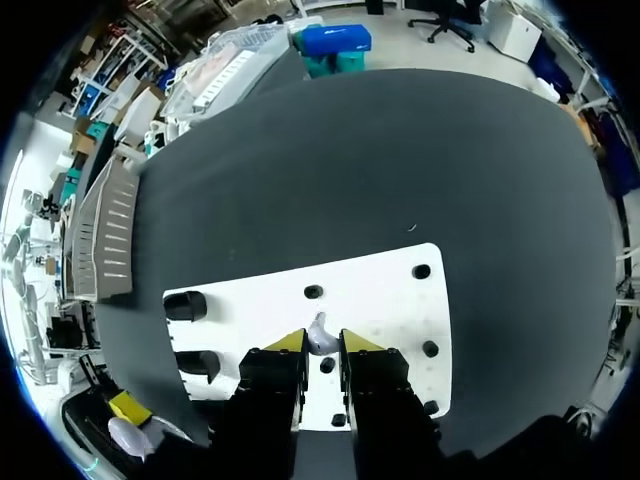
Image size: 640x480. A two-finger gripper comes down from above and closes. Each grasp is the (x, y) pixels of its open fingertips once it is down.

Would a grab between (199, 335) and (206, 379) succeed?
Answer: Yes

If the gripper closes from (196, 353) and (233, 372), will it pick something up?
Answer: No

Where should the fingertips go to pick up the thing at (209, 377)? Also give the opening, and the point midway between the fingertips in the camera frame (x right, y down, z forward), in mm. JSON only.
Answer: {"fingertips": [[201, 332], [205, 382]], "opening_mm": 62, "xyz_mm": [-126, 112, 172]}

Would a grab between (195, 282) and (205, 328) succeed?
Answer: Yes

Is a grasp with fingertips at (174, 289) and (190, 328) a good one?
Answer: Yes

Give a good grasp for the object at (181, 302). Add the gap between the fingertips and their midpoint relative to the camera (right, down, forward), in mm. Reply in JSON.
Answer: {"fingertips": [[187, 281], [194, 329]], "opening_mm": 50, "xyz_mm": [-138, 56, 181]}

